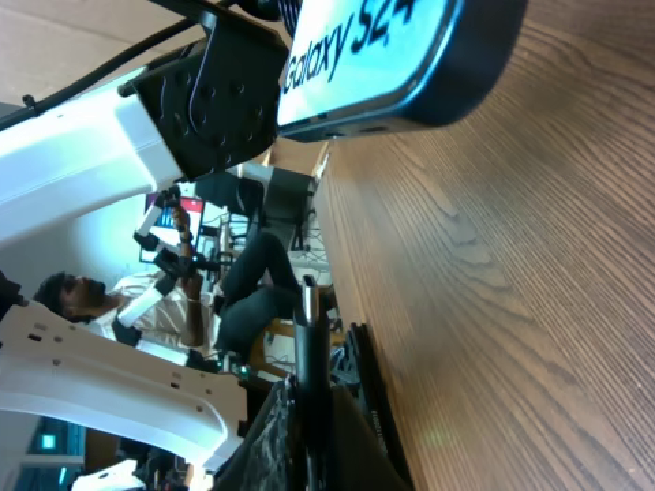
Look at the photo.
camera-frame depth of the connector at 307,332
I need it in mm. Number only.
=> 83
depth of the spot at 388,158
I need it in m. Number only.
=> 0.581
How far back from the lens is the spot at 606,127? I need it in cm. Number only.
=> 27.0
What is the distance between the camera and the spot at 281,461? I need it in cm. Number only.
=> 6.2
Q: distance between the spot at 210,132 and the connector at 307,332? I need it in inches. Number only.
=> 6.4
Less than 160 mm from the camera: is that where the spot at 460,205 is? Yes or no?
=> No
